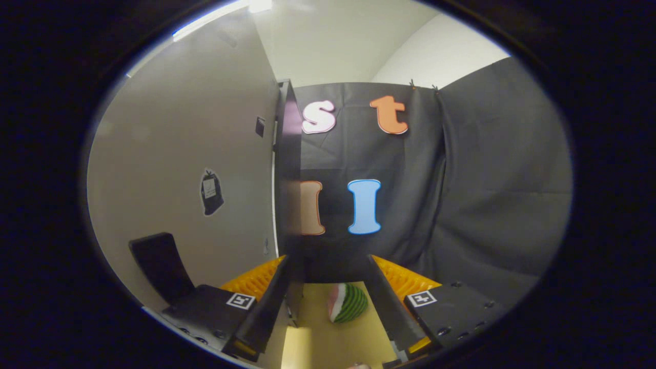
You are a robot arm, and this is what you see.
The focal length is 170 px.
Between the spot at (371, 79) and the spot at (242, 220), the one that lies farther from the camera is the spot at (371, 79).
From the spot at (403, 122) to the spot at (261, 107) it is 0.771 metres.
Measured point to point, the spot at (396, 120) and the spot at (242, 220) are 0.880 metres apart.
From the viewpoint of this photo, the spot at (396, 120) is 0.783 metres away.
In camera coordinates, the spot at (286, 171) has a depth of 0.441 metres.
